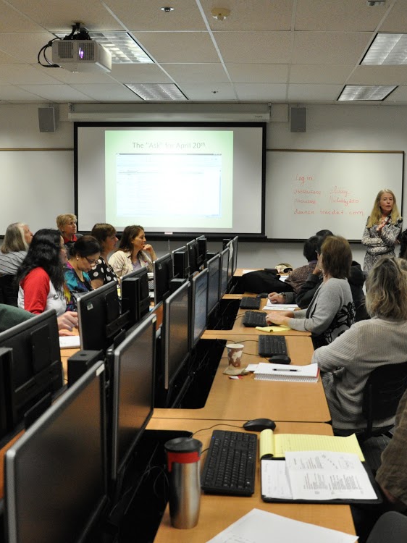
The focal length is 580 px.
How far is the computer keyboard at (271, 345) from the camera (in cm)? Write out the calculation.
Endpoints: (257, 346), (287, 346)
Real span ≈ 17.2 cm
Apparent span = 287 − 257 = 30 px
Distance from the camera = focal length × real span ÷ apparent span = 580 × 17.2 ÷ 30 = 332.5 cm
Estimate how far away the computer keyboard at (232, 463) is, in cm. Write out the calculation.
Endpoints: (229, 430), (229, 495)
Real span ≈ 21.0 cm
Apparent span = 495 − 430 = 65 px
Distance from the camera = focal length × real span ÷ apparent span = 580 × 21.0 ÷ 65 = 187.4 cm
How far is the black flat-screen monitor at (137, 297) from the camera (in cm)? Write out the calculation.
Endpoints: (133, 272), (137, 322)
Real span ≈ 21.5 cm
Apparent span = √((137 − 133)² + (322 − 272)²) = 50 px
Distance from the camera = focal length × real span ÷ apparent span = 580 × 21.5 ÷ 50 = 249.4 cm
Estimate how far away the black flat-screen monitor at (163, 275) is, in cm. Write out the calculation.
Endpoints: (163, 256), (163, 300)
Real span ≈ 24.6 cm
Apparent span = 300 − 256 = 44 px
Distance from the camera = focal length × real span ÷ apparent span = 580 × 24.6 ÷ 44 = 324.3 cm
